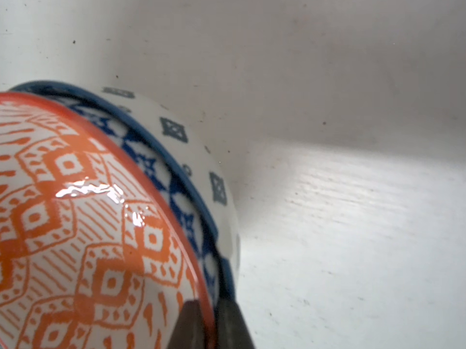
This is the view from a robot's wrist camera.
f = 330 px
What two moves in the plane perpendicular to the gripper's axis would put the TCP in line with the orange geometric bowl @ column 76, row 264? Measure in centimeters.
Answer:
Move the gripper 6 centimeters to the left and 3 centimeters down.
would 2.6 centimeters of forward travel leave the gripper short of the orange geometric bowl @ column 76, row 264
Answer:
yep
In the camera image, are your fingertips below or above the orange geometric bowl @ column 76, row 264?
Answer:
The fingertips appear below the orange geometric bowl @ column 76, row 264 in the camera image.
